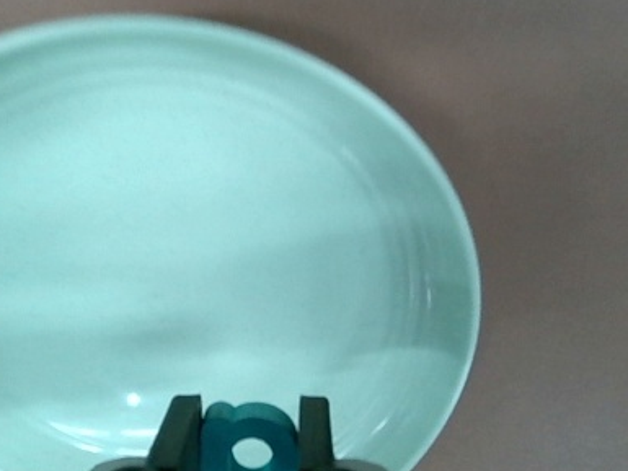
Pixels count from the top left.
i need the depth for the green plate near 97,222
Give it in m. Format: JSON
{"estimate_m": 0.187}
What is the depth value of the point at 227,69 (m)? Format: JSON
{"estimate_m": 0.166}
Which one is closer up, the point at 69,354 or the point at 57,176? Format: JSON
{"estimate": "point at 57,176"}
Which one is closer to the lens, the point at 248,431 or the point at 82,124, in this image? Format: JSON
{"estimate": "point at 248,431"}
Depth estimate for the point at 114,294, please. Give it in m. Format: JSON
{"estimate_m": 0.199}
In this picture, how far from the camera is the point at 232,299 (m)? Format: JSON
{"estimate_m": 0.207}
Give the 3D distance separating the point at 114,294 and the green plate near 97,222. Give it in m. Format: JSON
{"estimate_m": 0.025}
